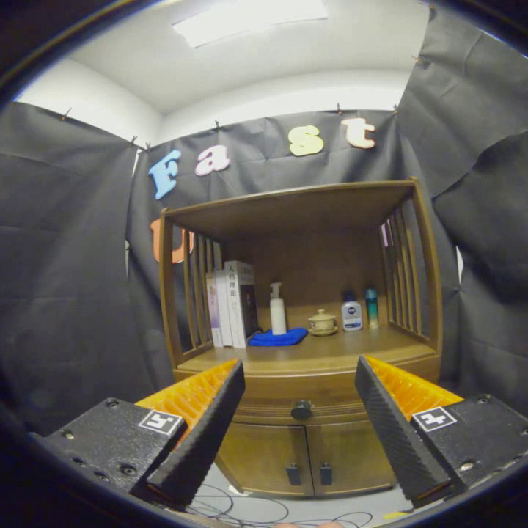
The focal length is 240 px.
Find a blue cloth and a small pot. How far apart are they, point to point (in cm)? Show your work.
Blue cloth: at (262, 339), depth ≈ 61.9 cm
Small pot: at (324, 320), depth ≈ 66.2 cm
Offset across the image ≈ 18.3 cm
Depth offset = 66.2 − 61.9 = 4.3 cm
Total distance = √(offset across the image² + depth offset²) = √(18.3² + 4.3²) = 18.8 cm
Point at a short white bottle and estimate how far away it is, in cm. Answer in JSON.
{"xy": [350, 306], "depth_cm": 69.9}
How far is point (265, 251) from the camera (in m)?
0.781
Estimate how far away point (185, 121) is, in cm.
173.5
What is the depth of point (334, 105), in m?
1.348
